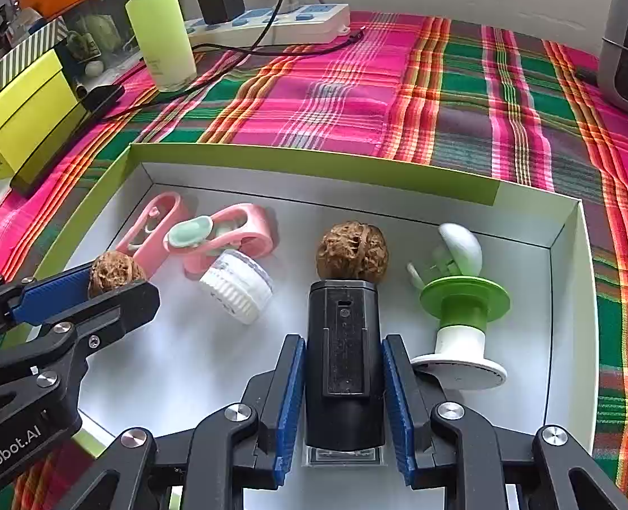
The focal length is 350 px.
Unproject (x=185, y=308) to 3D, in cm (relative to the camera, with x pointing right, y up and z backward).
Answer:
(-6.1, -2.5, -15.5)

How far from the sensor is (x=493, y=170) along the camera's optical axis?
17.5 centimetres

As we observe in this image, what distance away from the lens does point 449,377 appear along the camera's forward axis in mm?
101

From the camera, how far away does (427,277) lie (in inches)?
5.57

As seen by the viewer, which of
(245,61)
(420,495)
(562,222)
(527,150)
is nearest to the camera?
(420,495)

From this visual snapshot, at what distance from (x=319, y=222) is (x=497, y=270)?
87mm

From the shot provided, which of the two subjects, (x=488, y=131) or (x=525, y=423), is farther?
(x=488, y=131)

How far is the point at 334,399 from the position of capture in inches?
3.88

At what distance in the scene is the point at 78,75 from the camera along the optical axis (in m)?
0.429

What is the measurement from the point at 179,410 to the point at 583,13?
0.599m

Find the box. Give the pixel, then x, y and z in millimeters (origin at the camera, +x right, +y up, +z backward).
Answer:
(331,165), at (7, 40, -151)

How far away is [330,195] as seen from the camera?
0.543 ft

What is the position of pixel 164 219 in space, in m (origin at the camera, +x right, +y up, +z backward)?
(-0.076, 0.018, -0.164)

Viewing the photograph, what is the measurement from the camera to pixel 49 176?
26.4 cm

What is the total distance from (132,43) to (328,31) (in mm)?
367

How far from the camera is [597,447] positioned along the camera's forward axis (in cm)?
8.6

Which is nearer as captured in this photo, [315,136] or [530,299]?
[530,299]

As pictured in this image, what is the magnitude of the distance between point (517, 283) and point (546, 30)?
451mm
